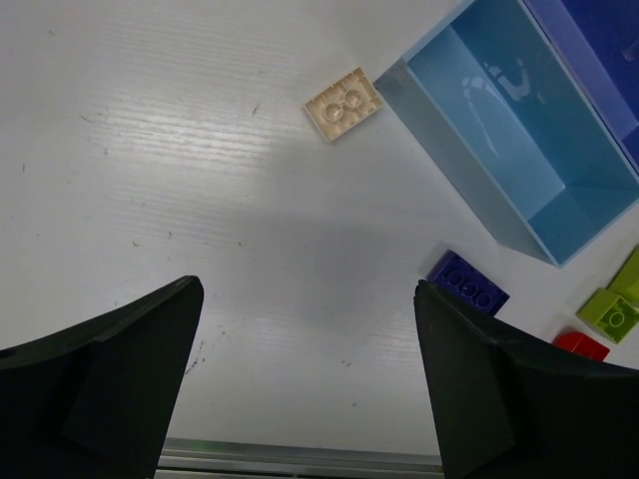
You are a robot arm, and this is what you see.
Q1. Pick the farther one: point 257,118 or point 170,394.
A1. The farther one is point 257,118.

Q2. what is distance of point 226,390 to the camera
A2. Around 12.5 in.

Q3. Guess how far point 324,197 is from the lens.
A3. About 11.6 in from the camera.

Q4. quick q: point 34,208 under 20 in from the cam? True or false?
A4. True

